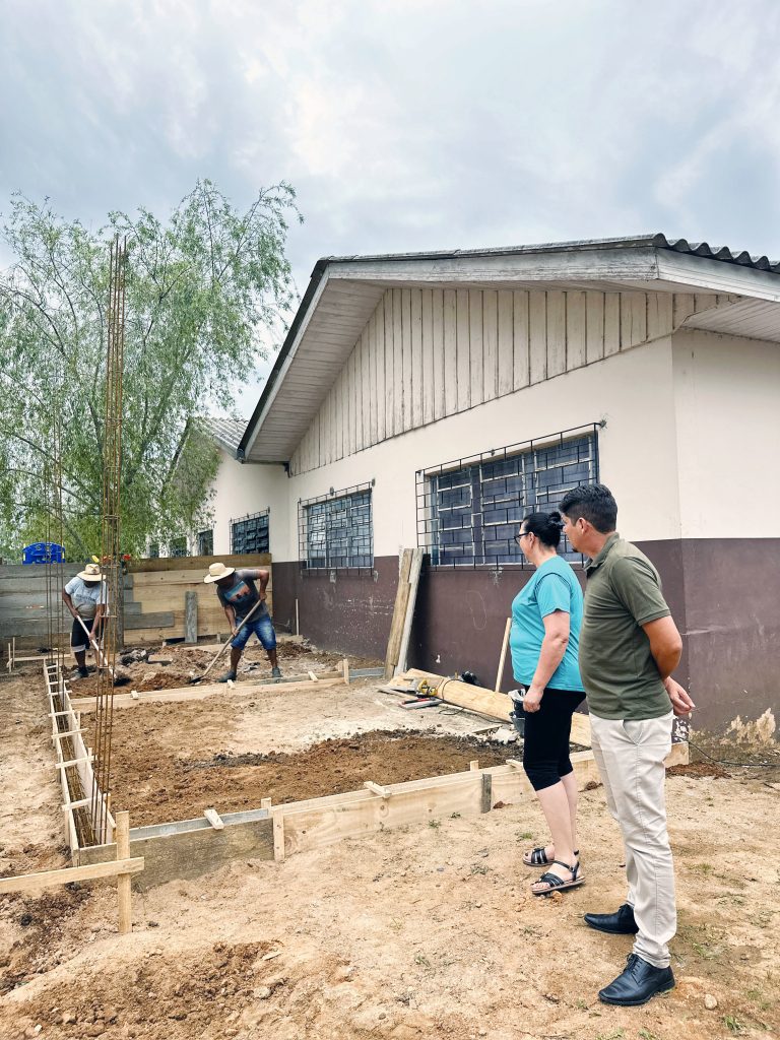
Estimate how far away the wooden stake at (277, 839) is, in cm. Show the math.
Opposite edges: (276, 810), (278, 862)
True span ≈ 26.3 cm
Span in the image = √((278 - 276)² + (862 - 810)²) = 52 px
Focal length ≈ 730 px
Depth = focal length × true span / span in the image = 730 × 26.3 / 52 = 369.2 cm
